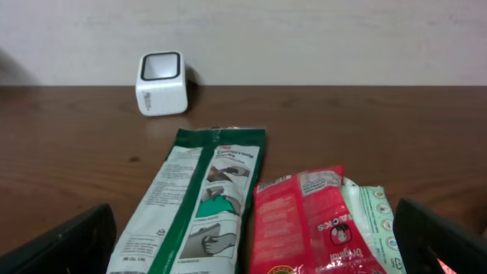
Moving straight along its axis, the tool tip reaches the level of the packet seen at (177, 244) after 118 millimeters.
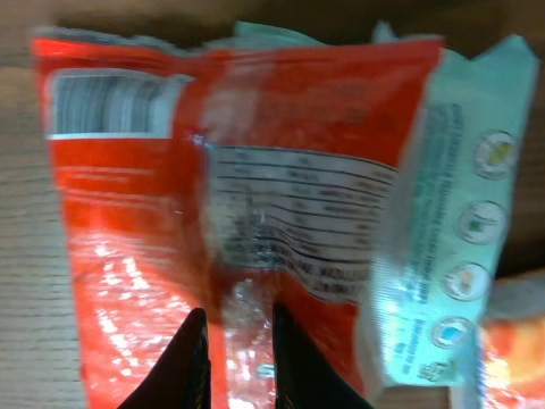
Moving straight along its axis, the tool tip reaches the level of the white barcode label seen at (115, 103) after 25 millimeters.
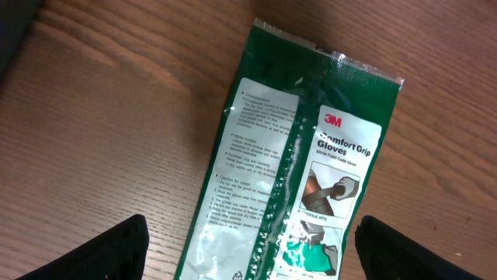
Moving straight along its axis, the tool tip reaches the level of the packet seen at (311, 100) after 131 millimeters.
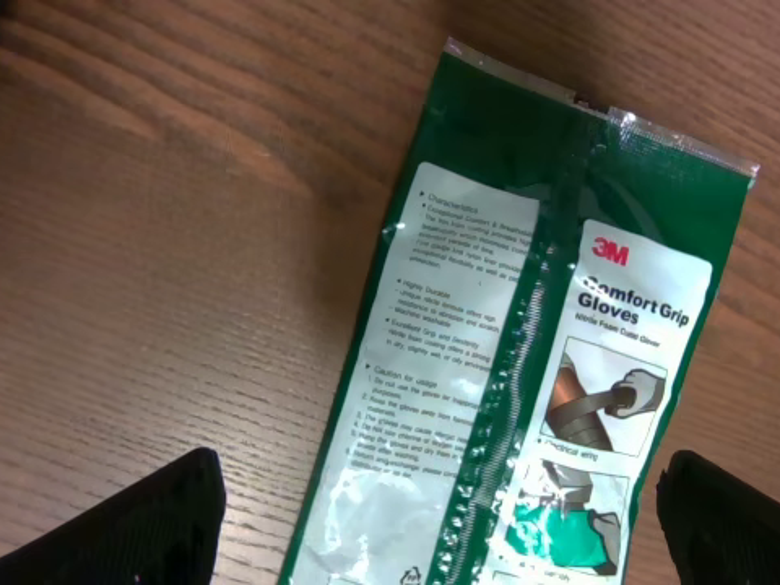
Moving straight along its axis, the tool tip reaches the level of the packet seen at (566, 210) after 131 millimeters.
